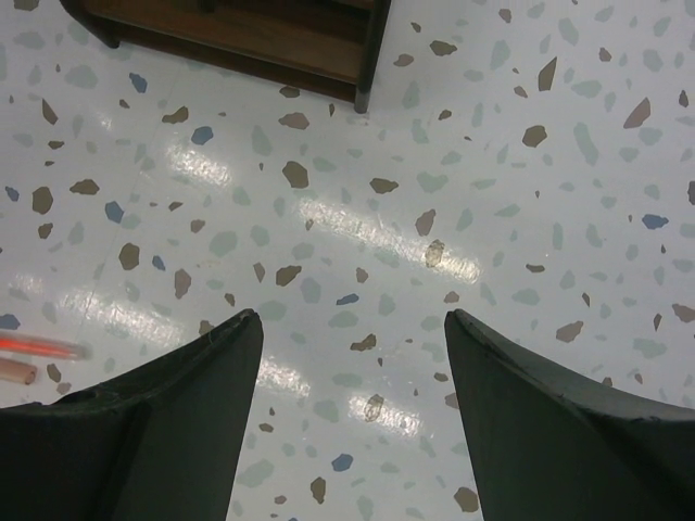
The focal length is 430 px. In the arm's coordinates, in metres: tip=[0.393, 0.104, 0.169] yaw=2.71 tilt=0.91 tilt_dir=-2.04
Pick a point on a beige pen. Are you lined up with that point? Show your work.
Beige pen: pixel (13, 371)
Where the gripper would land if lowered vertically: (344, 299)
Offset right in the image ≈ -0.227 m
Offset up in the image ≈ -0.050 m
Image right, in the arm's axes = (cos(yaw), sin(yaw)) = (cos(2.71), sin(2.71)) = (-0.908, 0.418)
Image up, in the arm's axes = (-sin(yaw), cos(yaw)) = (-0.418, -0.908)
Move = offset right × image right + offset up × image up = -0.227 × (-0.908, 0.418) + (-0.050) × (-0.418, -0.908) = (0.227, -0.049) m
Target = tip + move = (0.393, 0.104) + (0.227, -0.049) = (0.620, 0.055) m
Length of the move = √(0.227² + (-0.049)²) = 0.232 m
Lined up (within 0.02 m)? 0.232 ≥ 0.02, so no
